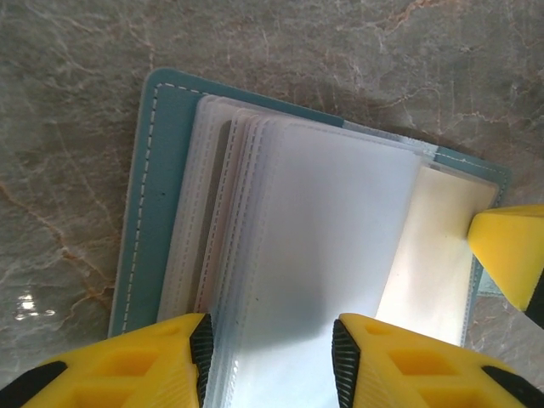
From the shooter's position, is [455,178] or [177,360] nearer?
[177,360]

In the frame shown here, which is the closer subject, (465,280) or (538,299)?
(538,299)

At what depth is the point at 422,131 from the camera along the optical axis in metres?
0.123

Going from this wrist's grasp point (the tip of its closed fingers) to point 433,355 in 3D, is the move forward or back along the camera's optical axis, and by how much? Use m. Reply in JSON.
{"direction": "back", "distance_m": 0.025}

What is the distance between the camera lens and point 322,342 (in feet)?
0.340

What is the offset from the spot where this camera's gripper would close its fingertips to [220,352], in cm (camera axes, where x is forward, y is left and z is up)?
(0.0, 1.5, -0.7)

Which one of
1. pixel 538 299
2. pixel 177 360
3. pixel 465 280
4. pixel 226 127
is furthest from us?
pixel 465 280

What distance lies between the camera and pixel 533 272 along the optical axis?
11.3cm

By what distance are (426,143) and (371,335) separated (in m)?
0.079

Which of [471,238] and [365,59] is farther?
[471,238]

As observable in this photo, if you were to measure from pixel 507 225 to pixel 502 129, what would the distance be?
1.79 inches

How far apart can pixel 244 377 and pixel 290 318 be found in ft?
0.070

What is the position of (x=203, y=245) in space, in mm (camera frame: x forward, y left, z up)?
(94, 18, -11)

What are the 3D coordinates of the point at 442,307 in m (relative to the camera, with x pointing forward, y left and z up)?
(0.156, -0.082, -0.048)

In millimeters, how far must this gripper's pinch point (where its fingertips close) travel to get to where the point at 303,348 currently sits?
15

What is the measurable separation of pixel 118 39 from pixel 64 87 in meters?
0.016

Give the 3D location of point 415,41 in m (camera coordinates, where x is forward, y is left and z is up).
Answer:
(0.110, -0.049, 0.055)

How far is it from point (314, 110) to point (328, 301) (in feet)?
0.190

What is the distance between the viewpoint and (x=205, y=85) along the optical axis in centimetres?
8.6

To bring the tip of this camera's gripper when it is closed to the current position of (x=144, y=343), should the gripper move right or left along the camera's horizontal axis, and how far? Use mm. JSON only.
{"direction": "left", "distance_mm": 27}

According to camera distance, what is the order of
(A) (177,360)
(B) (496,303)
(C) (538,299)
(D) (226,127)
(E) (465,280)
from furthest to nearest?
(B) (496,303), (E) (465,280), (C) (538,299), (D) (226,127), (A) (177,360)

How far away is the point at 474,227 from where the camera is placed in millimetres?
142

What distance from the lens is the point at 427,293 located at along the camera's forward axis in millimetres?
145

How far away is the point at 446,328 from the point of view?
16.4 cm

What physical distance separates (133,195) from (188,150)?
18 millimetres

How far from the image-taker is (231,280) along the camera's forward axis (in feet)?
0.291

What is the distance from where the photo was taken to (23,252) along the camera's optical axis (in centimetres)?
8.0
